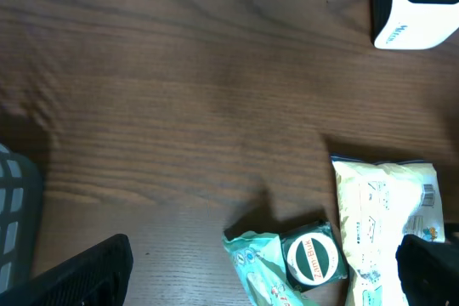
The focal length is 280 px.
> Seen from the wrist camera, if a straight sideways move brings the gripper against the barcode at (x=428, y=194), which side of the barcode, right or left, gets touched?
left
> Suppose the barcode gets bumped rightward in the photo. Does that move it toward the centre?
no
